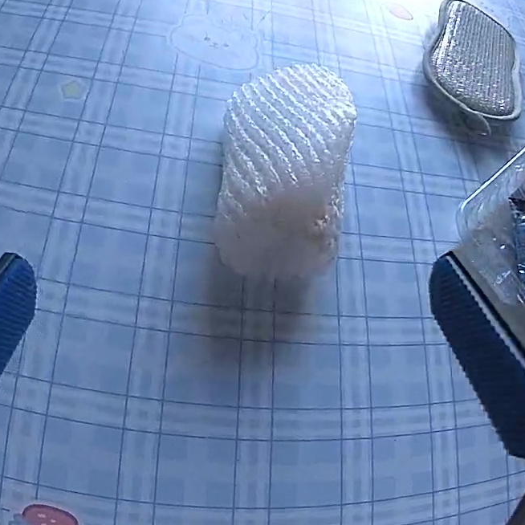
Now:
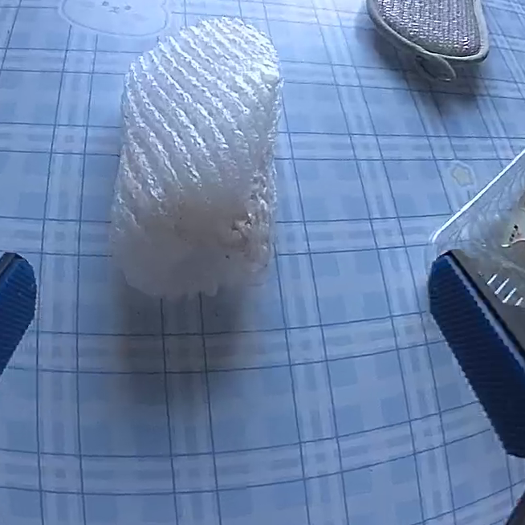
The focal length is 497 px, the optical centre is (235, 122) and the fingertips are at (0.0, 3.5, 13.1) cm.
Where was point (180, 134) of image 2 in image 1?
[282, 149]
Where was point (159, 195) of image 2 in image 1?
[264, 192]
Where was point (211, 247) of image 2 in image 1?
[297, 238]
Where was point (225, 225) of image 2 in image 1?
[310, 221]
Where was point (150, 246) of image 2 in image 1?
[250, 233]
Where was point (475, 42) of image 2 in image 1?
[510, 105]
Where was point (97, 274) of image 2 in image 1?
[192, 255]
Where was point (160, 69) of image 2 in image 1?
[262, 99]
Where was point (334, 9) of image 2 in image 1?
[395, 65]
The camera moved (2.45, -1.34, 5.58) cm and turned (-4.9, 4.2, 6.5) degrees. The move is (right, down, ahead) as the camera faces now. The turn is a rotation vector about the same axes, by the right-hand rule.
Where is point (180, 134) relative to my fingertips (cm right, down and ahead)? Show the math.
Same point in image 1: (282, 149)
Lens distortion: small
With the camera's turn undone = (282, 149) rotated by (4.9, -4.2, -6.5) degrees = (246, 103)
Parallax in x = 246 - 180 = 66 px
Pixels from centre = 246 - 235 = 11 px
Depth = (focal length × move right - pixels from centre × move ahead) / parallax = (497 × 2.45 - 11 × 5.58) / 66 = (1217.65 - 61.38) / 66 = 1156.27 / 66 = 17.5 cm
Right of the camera = (x - centre x) × depth / focal length = (180 - 235) × 17.5 / 497 = -1.9 cm
Down from the camera = (y - centre y) × depth / focal length = (134 - 122) × 17.5 / 497 = 0.4 cm
From the fingertips = (right, down, depth) - fingertips = (-1.9, 0.4, 17.5) - (0.0, 3.5, 13.1) = (-1.9, -3.1, 4.4) cm
Between the fingers? no
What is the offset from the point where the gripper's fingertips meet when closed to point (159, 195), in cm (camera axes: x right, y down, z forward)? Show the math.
Same point in image 1: (264, 192)
Lens distortion: small
With the camera's turn undone = (264, 192) rotated by (4.9, -4.2, -6.5) degrees = (233, 147)
Parallax in x = 233 - 159 = 74 px
Pixels from centre = 233 - 235 = -2 px
Depth = (focal length × move right - pixels from centre × move ahead) / parallax = (497 × 2.45 - (-2) × 5.58) / 74 = (1217.65 - (-11.16)) / 74 = 1228.81 / 74 = 16.6 cm
Right of the camera = (x - centre x) × depth / focal length = (159 - 235) × 16.6 / 497 = -2.5 cm
Down from the camera = (y - centre y) × depth / focal length = (195 - 122) × 16.6 / 497 = 2.4 cm
From the fingertips = (right, down, depth) - fingertips = (-2.5, 2.4, 16.6) - (0.0, 3.5, 13.1) = (-2.5, -1.1, 3.5) cm
Between the fingers? no
